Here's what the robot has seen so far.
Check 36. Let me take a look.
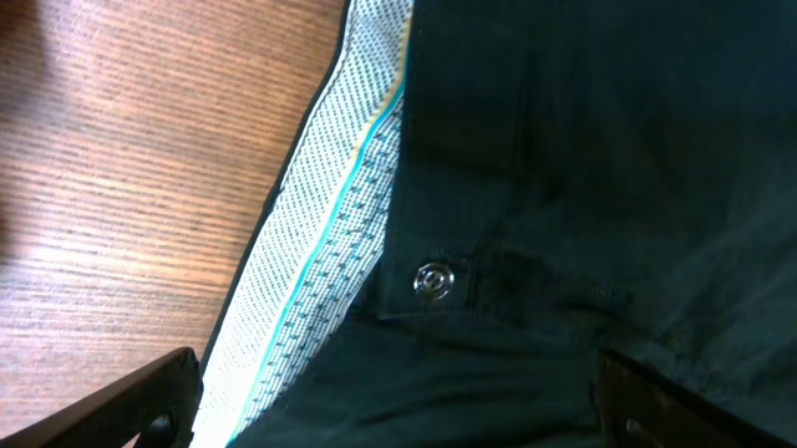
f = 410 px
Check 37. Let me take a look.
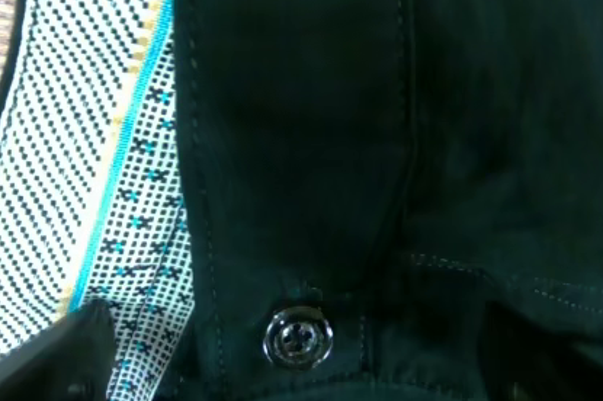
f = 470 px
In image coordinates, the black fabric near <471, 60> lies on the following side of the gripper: right.
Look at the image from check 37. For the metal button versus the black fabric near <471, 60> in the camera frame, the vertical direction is down.
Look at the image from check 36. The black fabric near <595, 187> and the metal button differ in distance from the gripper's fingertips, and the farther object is the black fabric.
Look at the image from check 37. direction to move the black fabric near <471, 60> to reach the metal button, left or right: left
